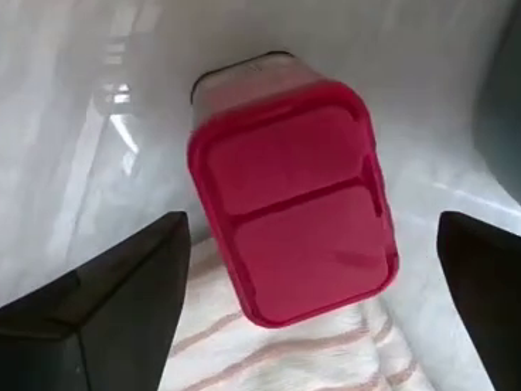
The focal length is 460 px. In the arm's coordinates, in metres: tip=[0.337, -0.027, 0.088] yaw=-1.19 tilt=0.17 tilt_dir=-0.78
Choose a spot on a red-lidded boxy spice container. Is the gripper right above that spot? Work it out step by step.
Red-lidded boxy spice container: pixel (293, 201)
Spot straight below the gripper: (313, 218)
Offset right in the picture: about -0.006 m
Offset up in the picture: about 0.004 m
Picture right, in the arm's axes = (cos(yaw), sin(yaw)) = (cos(-1.19), sin(-1.19)) = (0.372, -0.928)
Picture up, in the arm's axes = (-sin(yaw), cos(yaw)) = (0.928, 0.372)
Move = offset right * picture right + offset up * picture up = -0.006 * (0.372, -0.928) + 0.004 * (0.928, 0.372) = (0.001, 0.007) m
New position = tip + move = (0.337, -0.027) + (0.001, 0.007) = (0.338, -0.020) m
Length of the move = sqrt(0.001^2 + 0.007^2) = 0.007 m
Lined up (within 0.02 m)? 0.007 < 0.02, so yes
